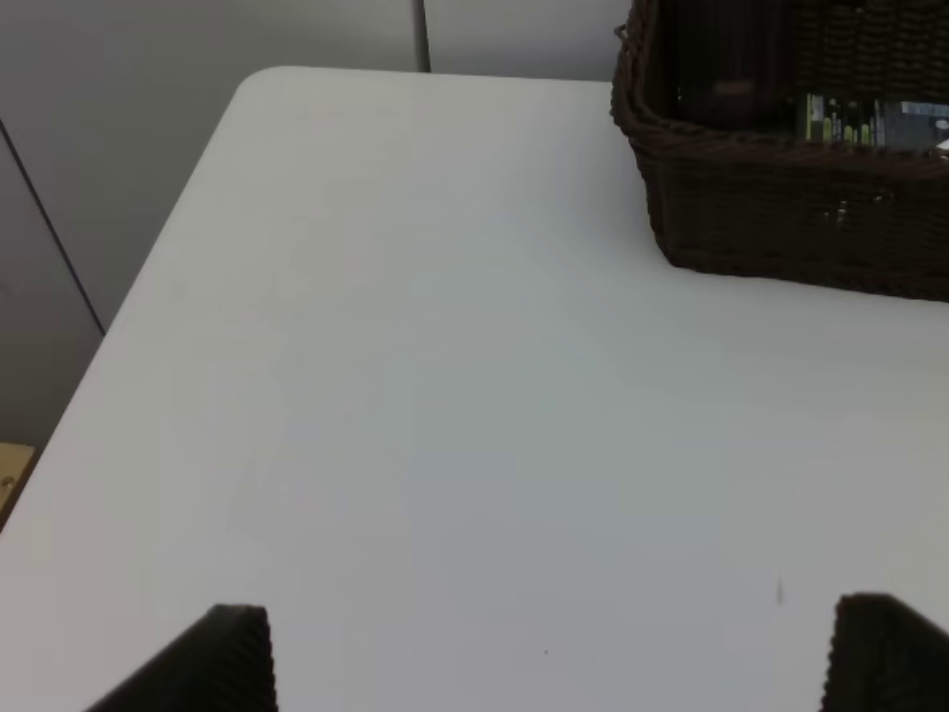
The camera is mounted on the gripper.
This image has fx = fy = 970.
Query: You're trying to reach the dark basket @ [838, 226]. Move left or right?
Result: Pretty sure it's right.
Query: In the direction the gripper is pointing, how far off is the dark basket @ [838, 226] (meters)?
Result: Estimated 0.378 m.
